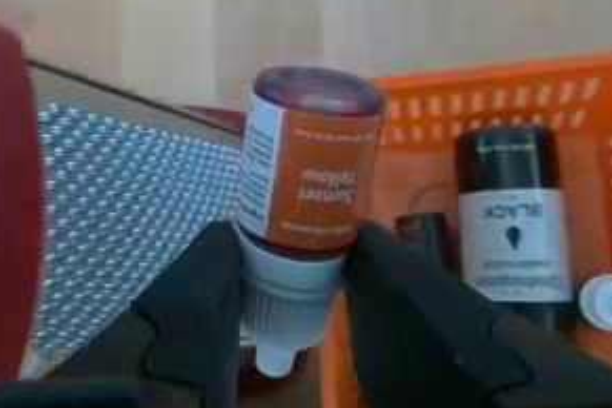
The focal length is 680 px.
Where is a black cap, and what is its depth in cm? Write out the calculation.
Location: (505, 152)
Edge pixels: (457, 160), (556, 156)
Span in the image = √((556 - 457)² + (160 - 156)²) = 99 px
Real span ≈ 3.2 cm
Distance = focal length · real span / span in the image = 680 · 3.2 / 99 = 22.0 cm
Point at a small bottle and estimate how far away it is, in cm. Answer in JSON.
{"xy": [314, 120], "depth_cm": 8.8}
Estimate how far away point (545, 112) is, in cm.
23.6
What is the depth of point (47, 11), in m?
0.339
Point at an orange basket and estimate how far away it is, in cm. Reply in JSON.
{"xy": [608, 97], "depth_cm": 22.5}
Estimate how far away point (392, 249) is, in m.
0.093
